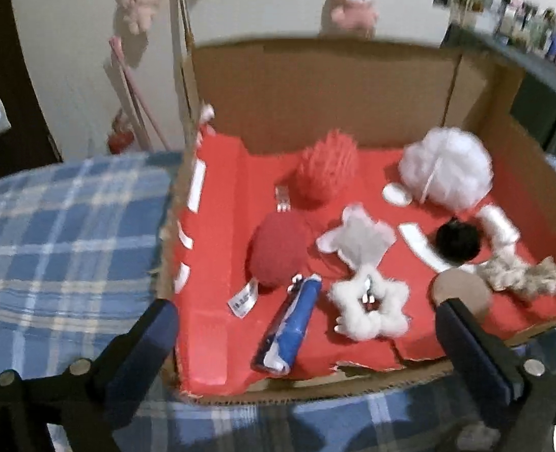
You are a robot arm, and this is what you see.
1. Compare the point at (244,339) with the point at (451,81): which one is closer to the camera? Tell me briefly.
I'd say the point at (244,339).
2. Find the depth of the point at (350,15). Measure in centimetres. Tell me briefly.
Roughly 86.8 centimetres.
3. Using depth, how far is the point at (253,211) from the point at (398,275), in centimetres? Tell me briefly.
approx 14.4 centimetres
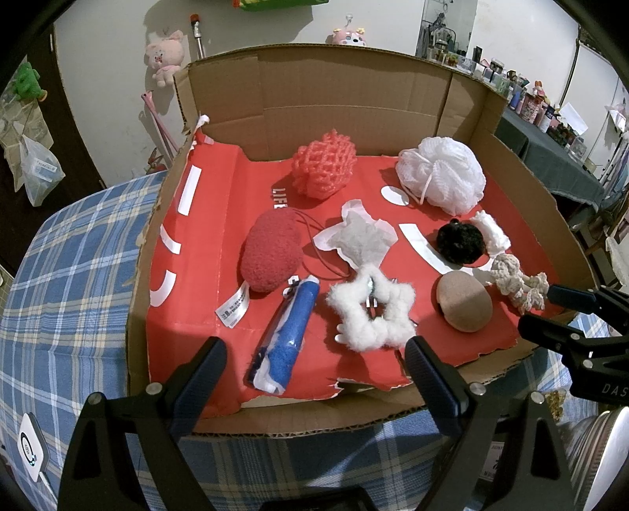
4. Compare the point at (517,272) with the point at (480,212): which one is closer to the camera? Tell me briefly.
I'd say the point at (517,272).
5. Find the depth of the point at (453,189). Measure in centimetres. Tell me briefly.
Roughly 19.2 centimetres.
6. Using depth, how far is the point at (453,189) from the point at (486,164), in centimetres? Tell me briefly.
approx 12.8 centimetres
